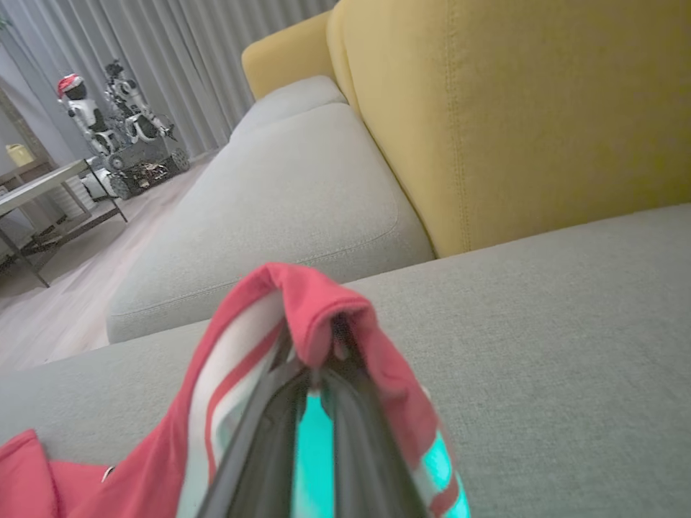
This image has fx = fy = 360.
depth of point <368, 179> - 65.6 cm
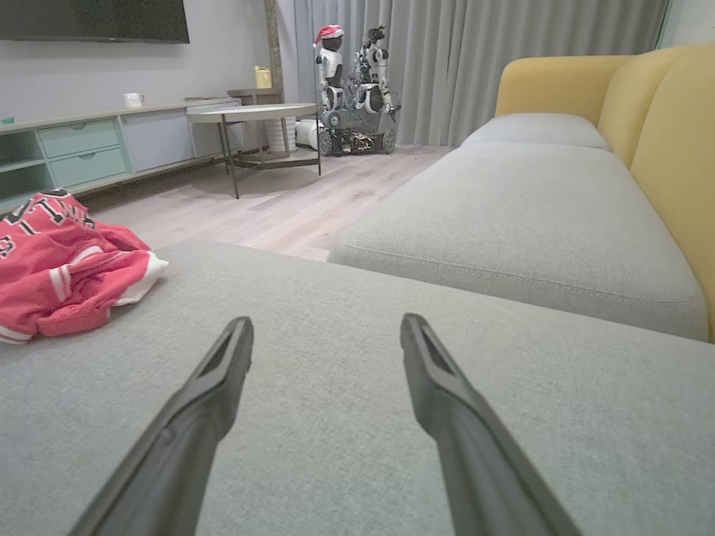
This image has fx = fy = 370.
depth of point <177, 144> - 237.1 cm
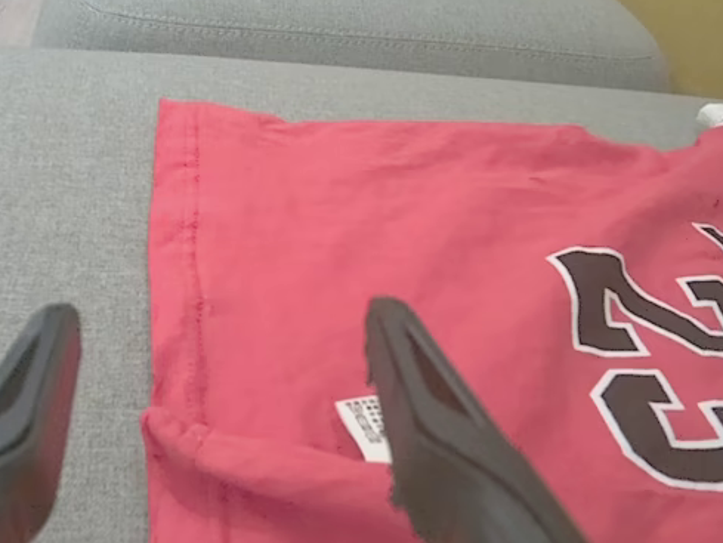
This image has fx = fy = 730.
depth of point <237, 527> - 16.9 cm
